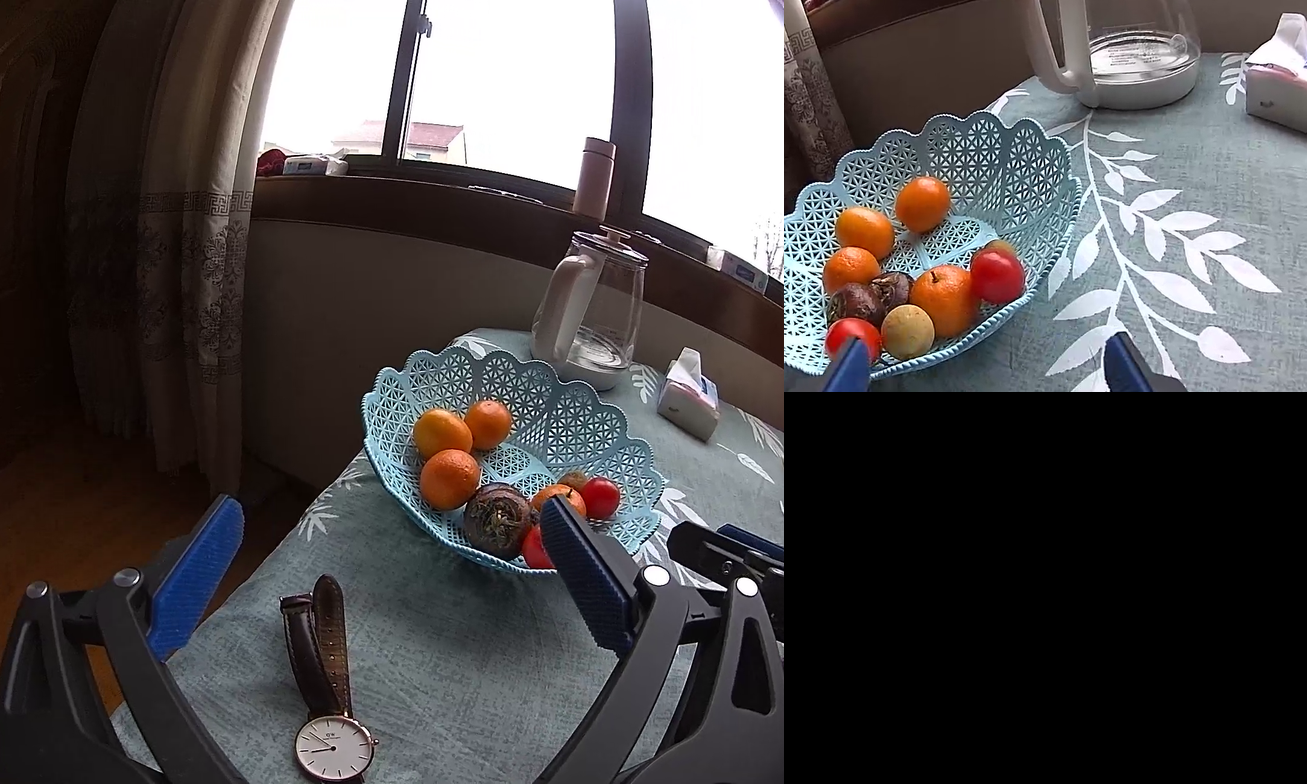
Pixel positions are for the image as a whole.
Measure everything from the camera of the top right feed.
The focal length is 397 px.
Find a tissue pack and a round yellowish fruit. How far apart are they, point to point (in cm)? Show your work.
Tissue pack: at (1295, 85), depth ~ 24.0 cm
Round yellowish fruit: at (907, 329), depth ~ 18.3 cm
Offset across the image ~ 34.3 cm
Depth offset = 24.0 - 18.3 = 5.7 cm
Total distance = sqrt(offset across the image**2 + depth offset**2) = sqrt(34.3**2 + 5.7**2) = 34.8 cm
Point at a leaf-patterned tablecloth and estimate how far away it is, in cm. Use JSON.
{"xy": [1281, 325], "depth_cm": 15.9}
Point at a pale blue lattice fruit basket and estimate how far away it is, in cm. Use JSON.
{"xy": [990, 152], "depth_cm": 29.0}
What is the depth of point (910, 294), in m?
0.214
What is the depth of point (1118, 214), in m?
0.255
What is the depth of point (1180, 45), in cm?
31.7
